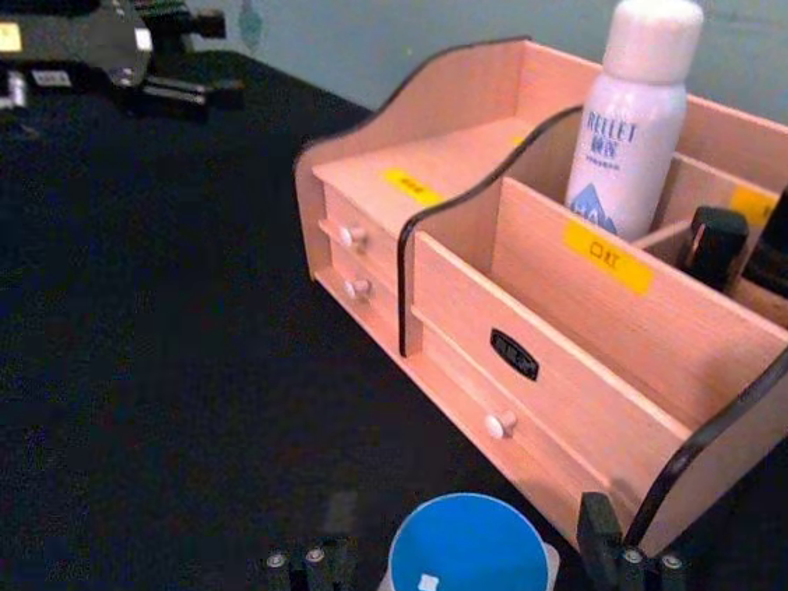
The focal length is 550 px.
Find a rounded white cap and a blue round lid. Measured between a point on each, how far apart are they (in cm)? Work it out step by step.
Rounded white cap: at (653, 35), depth ≈ 21.2 cm
Blue round lid: at (467, 562), depth ≈ 18.3 cm
Offset in the image plane ≈ 20.6 cm
Depth offset = 21.2 − 18.3 = 2.9 cm
Distance = √(offset in the image plane² + depth offset²) = √(20.6² + 2.9²) = 20.8 cm
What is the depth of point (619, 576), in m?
0.133
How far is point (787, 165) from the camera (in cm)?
27.8
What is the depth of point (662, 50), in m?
0.215
